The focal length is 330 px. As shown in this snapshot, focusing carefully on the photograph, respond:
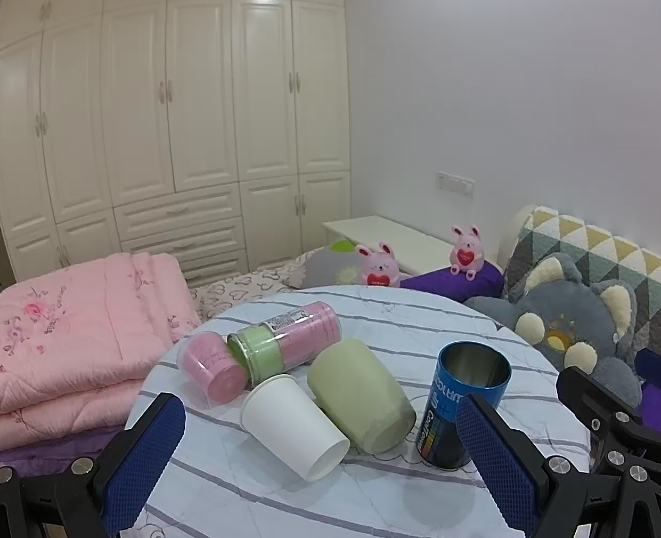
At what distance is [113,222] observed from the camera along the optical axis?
1.620 m

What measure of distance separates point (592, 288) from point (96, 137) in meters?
2.299

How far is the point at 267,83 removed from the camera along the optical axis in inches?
70.24

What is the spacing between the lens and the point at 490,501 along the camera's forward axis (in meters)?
0.212

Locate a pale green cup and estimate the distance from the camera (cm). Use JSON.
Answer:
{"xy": [359, 394], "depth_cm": 28.5}

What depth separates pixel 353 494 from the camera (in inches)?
9.30

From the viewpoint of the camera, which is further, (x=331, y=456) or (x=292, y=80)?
(x=292, y=80)

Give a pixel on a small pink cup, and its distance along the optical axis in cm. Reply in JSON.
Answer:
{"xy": [212, 368], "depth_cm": 32.9}

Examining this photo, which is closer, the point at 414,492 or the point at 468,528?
the point at 468,528

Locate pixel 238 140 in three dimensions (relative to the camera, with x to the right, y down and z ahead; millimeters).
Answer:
(-546, -791, 1840)

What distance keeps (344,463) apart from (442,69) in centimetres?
164.9

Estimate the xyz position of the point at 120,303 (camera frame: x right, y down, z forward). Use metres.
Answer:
(-0.696, 0.098, 0.928)

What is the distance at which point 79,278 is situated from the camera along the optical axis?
3.496 ft

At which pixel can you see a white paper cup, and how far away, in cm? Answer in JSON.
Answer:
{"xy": [291, 426], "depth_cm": 25.2}

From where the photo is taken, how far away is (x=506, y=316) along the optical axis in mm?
847

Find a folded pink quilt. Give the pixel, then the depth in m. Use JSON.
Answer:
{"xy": [59, 344], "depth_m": 0.665}

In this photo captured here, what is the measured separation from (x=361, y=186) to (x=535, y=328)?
5.344 ft

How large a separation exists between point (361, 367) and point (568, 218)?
1.037 metres

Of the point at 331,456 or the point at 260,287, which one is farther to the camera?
the point at 260,287

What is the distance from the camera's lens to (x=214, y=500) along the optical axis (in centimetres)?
22.3

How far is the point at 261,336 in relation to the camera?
14.39 inches

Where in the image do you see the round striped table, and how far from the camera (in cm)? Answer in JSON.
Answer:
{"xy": [326, 526], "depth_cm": 20.6}

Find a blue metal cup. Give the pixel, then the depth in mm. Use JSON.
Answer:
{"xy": [448, 393], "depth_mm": 233}
